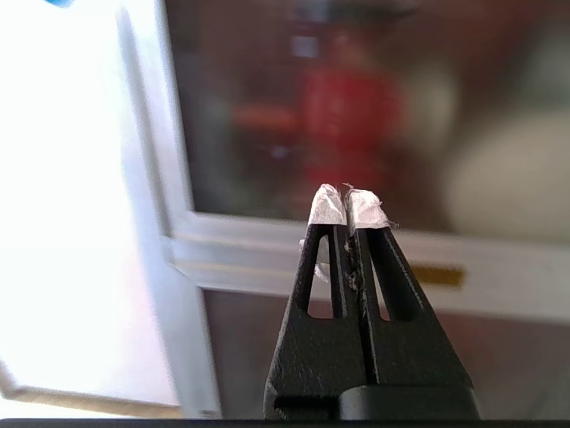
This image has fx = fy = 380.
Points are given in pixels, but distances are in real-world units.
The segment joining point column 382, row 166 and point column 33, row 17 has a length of 540 millimetres.
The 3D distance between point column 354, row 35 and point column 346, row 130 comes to 87 millimetres.
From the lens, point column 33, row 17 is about 564 millimetres away.
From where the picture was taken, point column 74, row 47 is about 577 millimetres away.
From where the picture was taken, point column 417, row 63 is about 337 millimetres away.
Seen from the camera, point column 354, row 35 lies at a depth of 332 millimetres.
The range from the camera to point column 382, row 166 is 390 millimetres.
